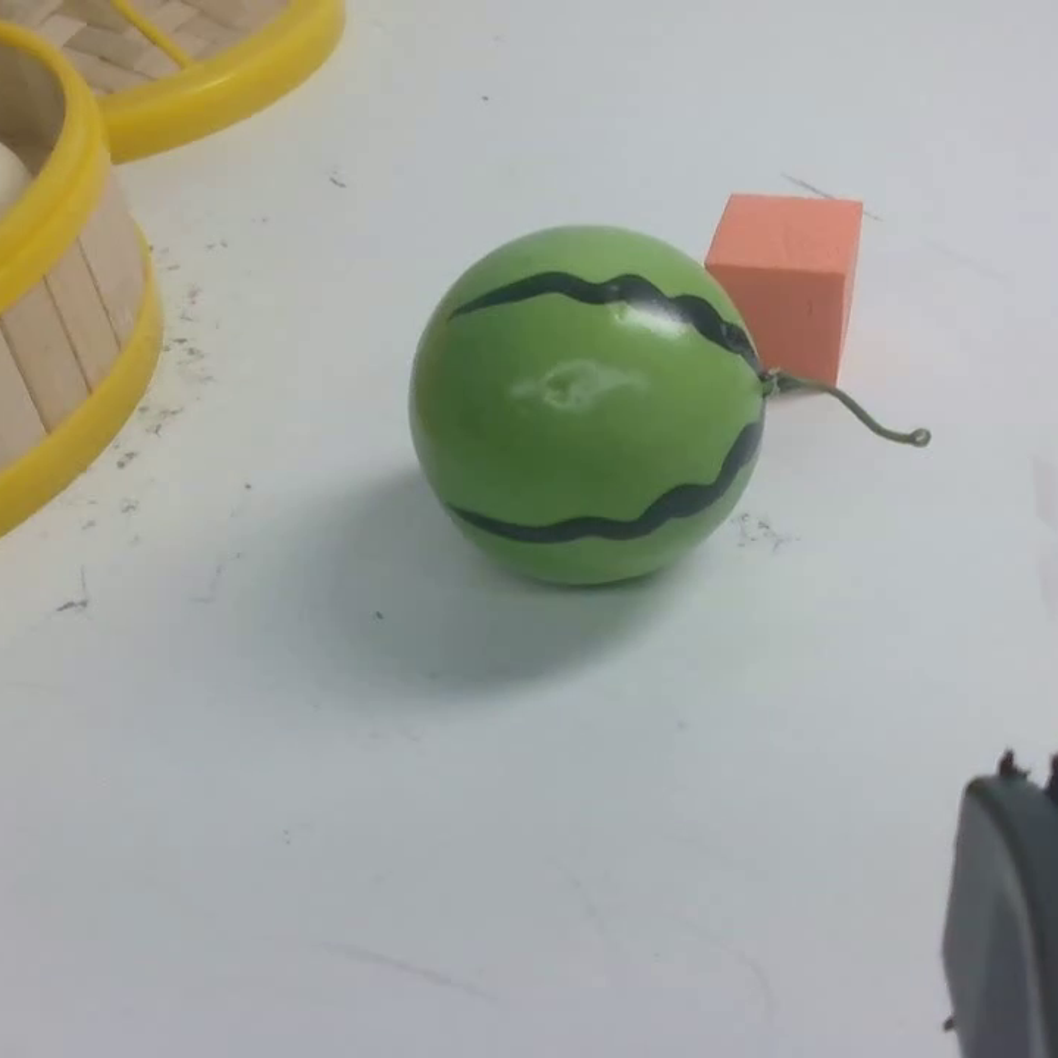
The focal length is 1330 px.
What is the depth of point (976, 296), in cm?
35.7
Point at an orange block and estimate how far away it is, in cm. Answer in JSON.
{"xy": [783, 252], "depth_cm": 31.8}
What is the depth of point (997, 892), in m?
0.09
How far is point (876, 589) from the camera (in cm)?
28.8
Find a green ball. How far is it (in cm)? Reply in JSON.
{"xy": [587, 391], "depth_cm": 24.7}
